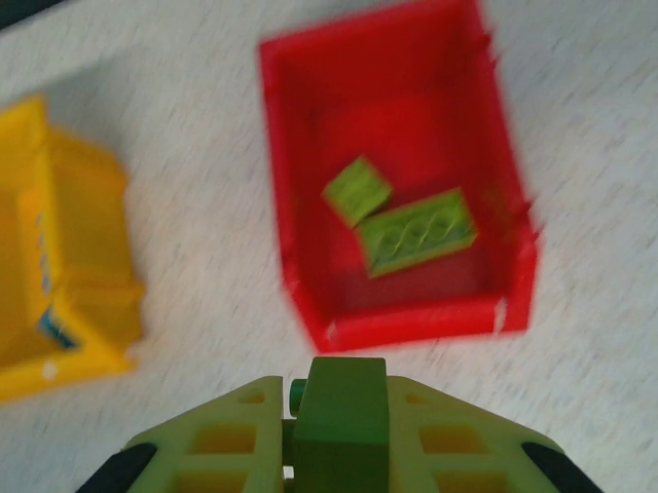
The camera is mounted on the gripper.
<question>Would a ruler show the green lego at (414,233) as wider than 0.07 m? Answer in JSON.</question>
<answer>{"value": false}</answer>
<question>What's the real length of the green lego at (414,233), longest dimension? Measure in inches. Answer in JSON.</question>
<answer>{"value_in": 2.6}</answer>
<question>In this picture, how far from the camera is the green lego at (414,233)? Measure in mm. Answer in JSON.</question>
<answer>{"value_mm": 245}</answer>
